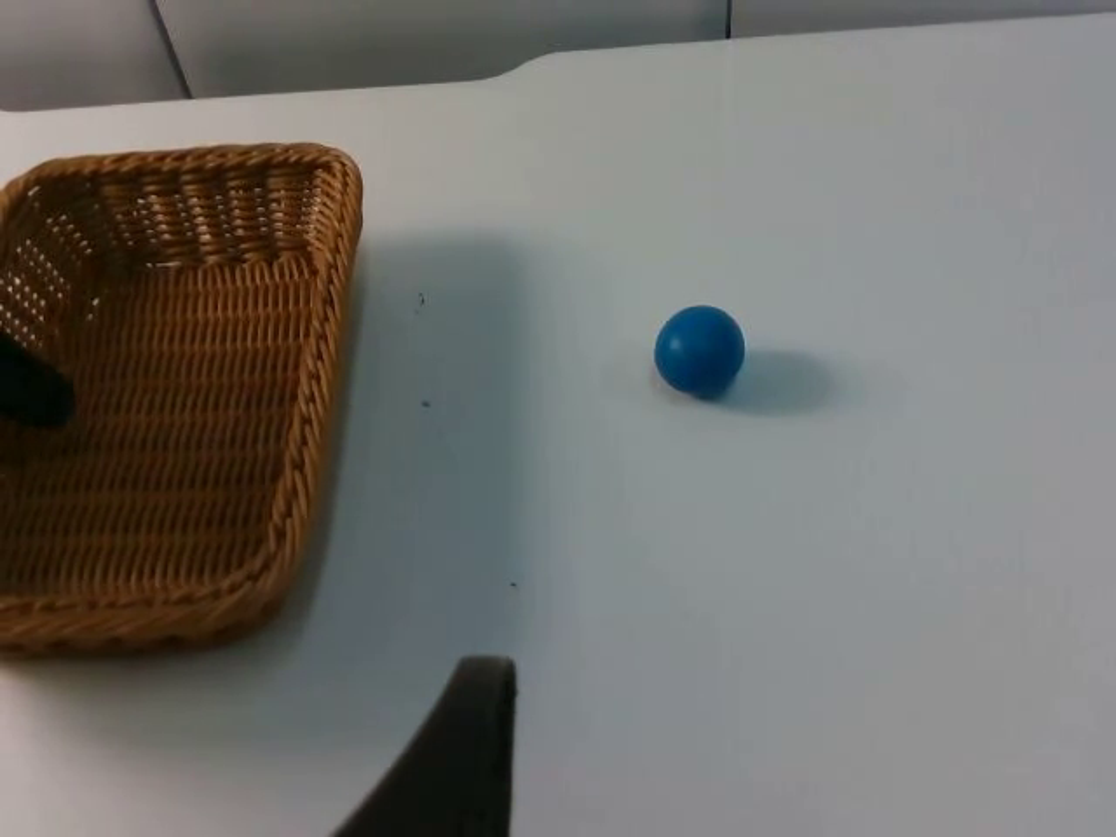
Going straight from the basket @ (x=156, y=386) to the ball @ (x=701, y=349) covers 26.9 centimeters.
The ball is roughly 4.1 centimeters across.
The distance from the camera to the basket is 53.1 centimeters.
